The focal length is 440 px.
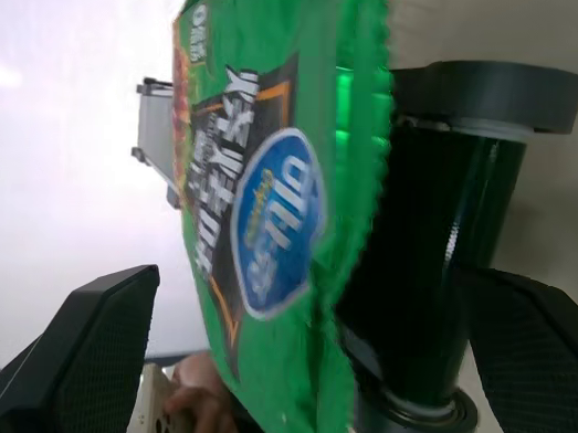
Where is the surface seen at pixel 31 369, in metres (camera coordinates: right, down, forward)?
(-0.037, 0.022, 0.059)

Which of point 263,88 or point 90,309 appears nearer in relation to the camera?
point 90,309

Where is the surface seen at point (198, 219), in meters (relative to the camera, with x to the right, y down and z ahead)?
(-0.035, 0.001, 0.167)

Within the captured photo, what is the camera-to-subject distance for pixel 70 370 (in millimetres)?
60

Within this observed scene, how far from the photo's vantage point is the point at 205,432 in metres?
0.44

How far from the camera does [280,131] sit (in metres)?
0.11

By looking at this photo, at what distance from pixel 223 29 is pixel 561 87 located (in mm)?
100

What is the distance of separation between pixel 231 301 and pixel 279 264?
0.123 ft

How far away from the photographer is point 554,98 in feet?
0.32

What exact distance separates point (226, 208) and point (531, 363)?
94 mm

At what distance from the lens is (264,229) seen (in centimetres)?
11.1

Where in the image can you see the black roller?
[441, 331]

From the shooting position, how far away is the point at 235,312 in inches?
5.07

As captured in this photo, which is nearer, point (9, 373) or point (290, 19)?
point (9, 373)

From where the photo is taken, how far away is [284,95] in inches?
4.11

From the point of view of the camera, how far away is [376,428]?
0.390ft

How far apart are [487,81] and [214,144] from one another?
0.292 ft

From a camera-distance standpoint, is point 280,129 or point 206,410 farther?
point 206,410
